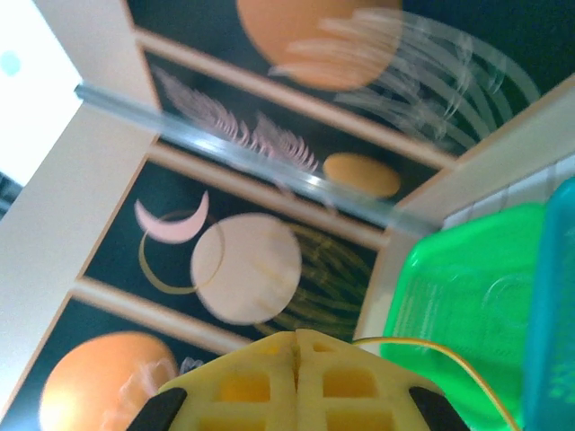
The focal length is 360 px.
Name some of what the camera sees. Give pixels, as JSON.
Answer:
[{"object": "yellow cable", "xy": [449, 355]}]

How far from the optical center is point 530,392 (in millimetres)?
315

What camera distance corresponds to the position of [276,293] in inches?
32.01

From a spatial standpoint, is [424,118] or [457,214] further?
[457,214]

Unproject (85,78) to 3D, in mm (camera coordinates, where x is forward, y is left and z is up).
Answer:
(832, 477, 333)

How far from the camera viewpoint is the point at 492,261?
0.567 m

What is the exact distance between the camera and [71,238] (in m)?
0.777

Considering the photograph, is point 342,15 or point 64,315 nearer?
point 342,15

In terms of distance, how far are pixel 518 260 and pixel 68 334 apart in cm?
83.8

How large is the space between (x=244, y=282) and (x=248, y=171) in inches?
10.65

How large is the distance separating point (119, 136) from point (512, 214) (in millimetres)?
824

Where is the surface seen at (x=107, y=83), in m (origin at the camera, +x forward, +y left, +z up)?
(0.820, 0.419, 0.315)

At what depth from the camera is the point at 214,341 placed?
765mm

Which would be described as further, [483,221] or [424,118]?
[424,118]

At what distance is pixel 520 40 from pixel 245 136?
0.551 m

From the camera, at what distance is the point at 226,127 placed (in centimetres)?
81.2

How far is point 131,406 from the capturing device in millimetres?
708

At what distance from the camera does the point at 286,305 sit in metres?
0.809
